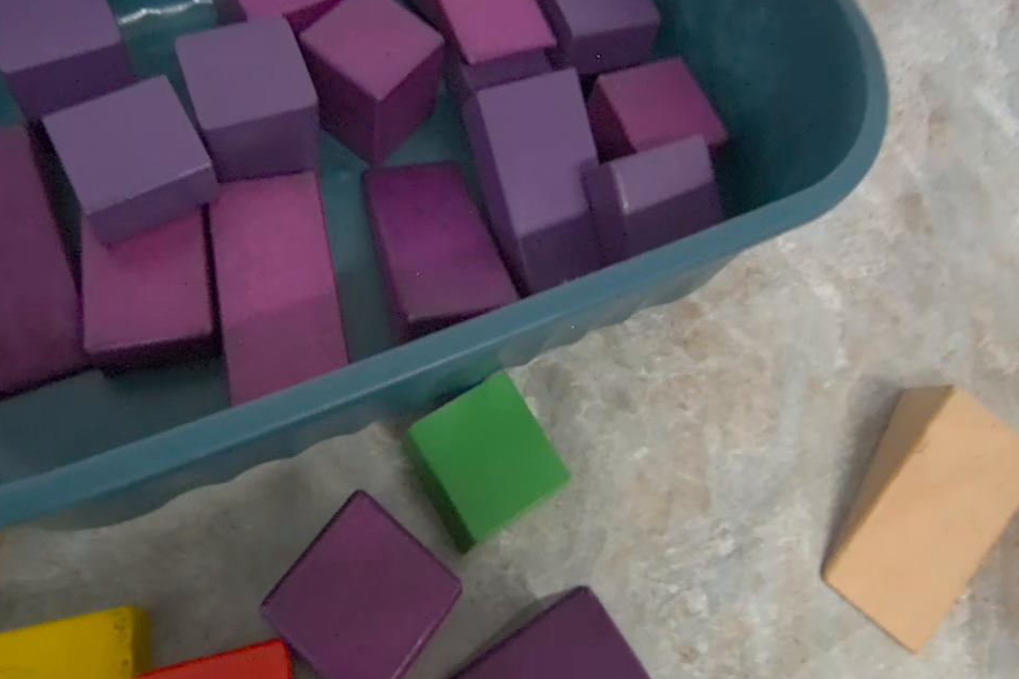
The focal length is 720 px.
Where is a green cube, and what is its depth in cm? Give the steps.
Pixel: (481, 448)
Edges: (434, 491), (540, 426)
Span in the image = sqrt((540 - 434)^2 + (491 - 426)^2) = 124 px
Real span: about 2.9 cm
Distance = focal length * real span / span in the image = 720 * 2.9 / 124 = 16.8 cm
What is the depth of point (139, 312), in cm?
16.8
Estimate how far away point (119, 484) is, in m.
0.108
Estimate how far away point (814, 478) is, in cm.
19.6
